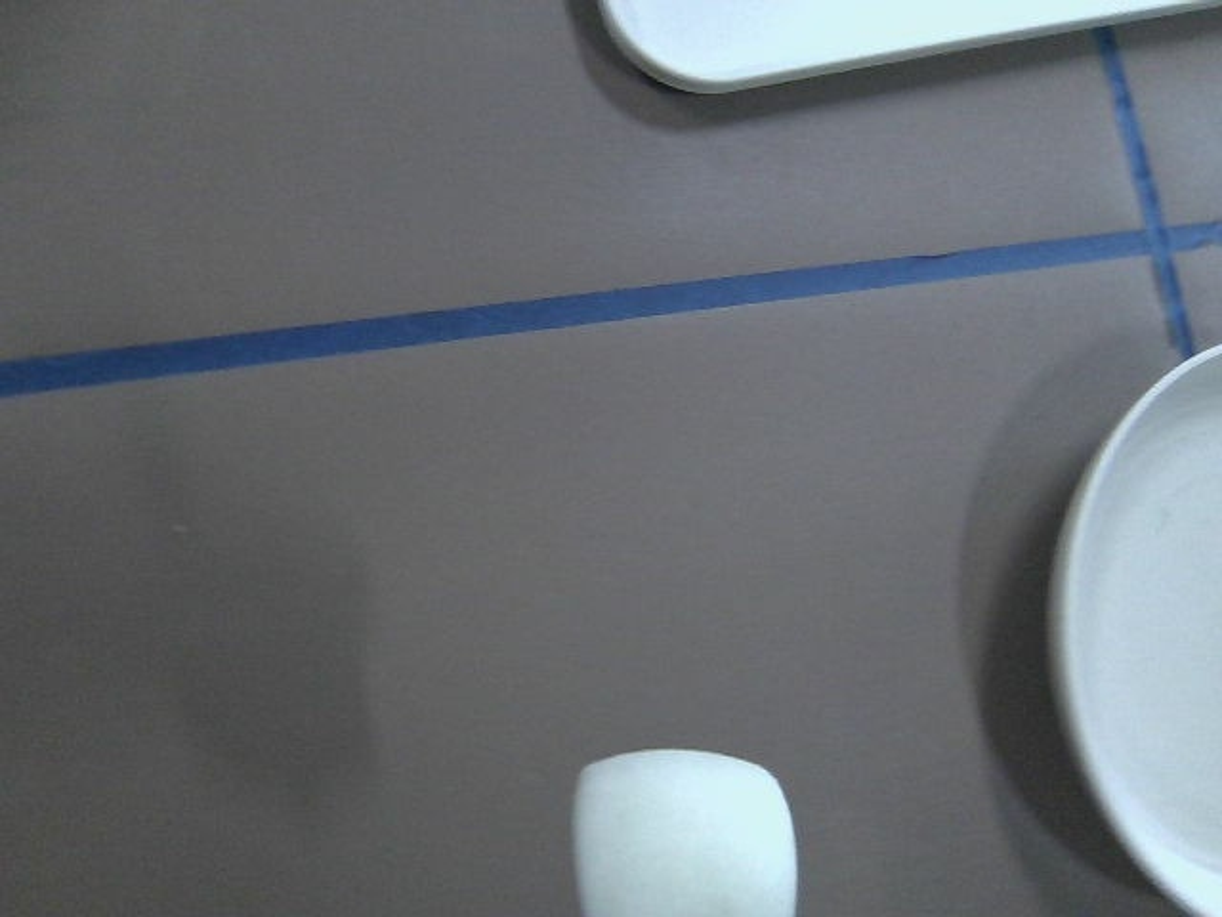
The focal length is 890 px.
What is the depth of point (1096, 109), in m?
0.34
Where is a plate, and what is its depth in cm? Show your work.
Location: (1138, 554)
Endpoints: (1136, 405), (1136, 858)
Size in pixels = 858 - 405 = 453 px
True size ~ 14.3 cm
Depth = focal length * true size / size in pixels = 890 * 14.3 / 453 = 28.1 cm
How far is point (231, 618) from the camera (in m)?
0.24
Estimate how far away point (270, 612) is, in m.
0.25
